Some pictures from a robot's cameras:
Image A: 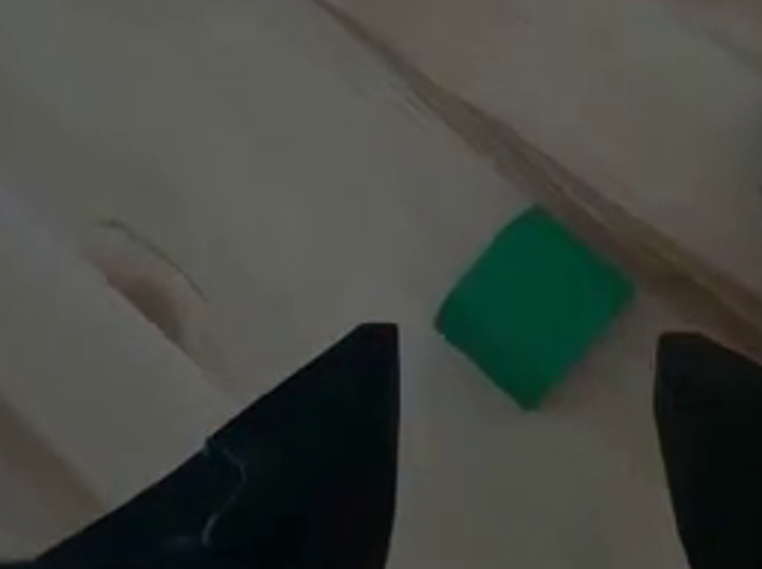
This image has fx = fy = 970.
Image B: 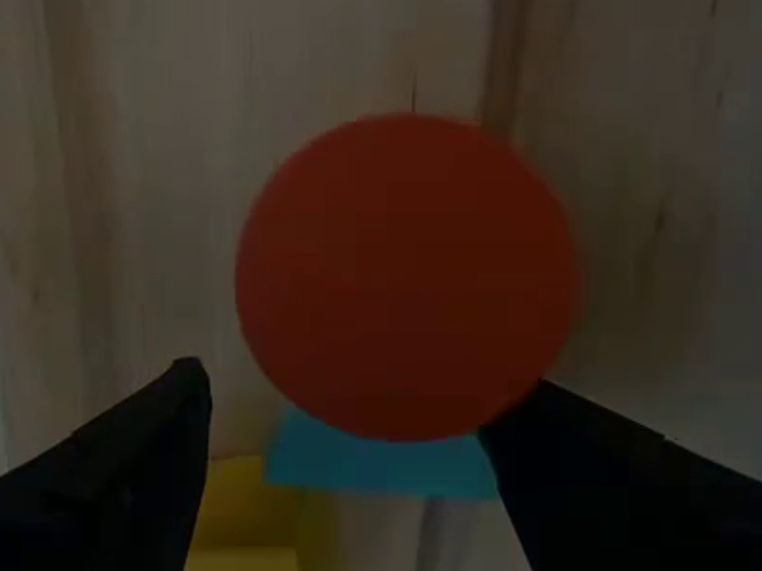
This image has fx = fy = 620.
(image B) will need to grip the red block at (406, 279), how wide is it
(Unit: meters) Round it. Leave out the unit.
0.03

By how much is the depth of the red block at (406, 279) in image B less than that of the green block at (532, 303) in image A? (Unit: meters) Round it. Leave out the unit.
0.16

